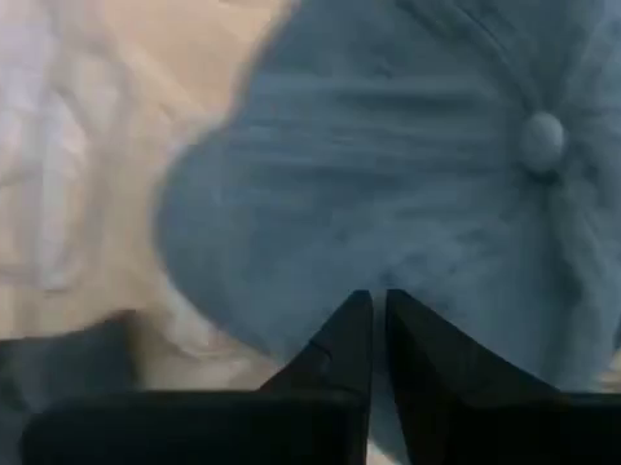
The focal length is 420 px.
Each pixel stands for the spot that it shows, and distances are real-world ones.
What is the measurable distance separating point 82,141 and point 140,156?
36 mm

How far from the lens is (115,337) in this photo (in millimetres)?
235

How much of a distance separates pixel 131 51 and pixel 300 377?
276mm

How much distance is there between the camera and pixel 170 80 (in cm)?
27.0

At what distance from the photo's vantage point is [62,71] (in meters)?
0.27

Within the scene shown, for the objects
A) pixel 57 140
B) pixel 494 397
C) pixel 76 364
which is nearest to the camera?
pixel 494 397

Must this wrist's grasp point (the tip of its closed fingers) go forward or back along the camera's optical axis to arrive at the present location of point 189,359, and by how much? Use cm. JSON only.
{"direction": "forward", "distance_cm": 13.0}

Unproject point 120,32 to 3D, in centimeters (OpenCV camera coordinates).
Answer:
(-12.1, -12.8, 27.4)

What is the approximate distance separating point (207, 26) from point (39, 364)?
0.734 feet

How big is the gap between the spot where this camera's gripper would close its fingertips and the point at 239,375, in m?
0.15

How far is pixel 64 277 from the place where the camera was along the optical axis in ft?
0.80

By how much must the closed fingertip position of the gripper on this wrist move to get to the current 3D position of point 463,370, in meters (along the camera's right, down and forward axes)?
(0.007, 0.002, -0.046)

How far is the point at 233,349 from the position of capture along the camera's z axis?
23.9 centimetres

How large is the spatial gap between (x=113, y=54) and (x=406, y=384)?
278 mm

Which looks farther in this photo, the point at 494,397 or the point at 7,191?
the point at 7,191

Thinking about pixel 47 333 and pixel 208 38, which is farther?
pixel 208 38

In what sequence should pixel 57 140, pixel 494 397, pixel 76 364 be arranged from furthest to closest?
1. pixel 57 140
2. pixel 76 364
3. pixel 494 397

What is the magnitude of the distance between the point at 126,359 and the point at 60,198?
0.10 metres

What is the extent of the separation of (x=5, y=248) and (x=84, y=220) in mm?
45

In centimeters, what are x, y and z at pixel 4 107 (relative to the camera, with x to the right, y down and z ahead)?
(-18.4, -7.5, 26.1)

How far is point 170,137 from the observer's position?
263 millimetres

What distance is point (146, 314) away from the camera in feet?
0.79

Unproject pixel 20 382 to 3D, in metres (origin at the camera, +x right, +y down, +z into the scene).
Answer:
(-0.144, 0.075, 0.213)

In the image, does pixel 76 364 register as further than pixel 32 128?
No

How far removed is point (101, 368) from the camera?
224 mm

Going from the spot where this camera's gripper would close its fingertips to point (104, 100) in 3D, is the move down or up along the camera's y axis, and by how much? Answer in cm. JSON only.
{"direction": "up", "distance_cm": 10.2}

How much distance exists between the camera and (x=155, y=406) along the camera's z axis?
3.6 centimetres
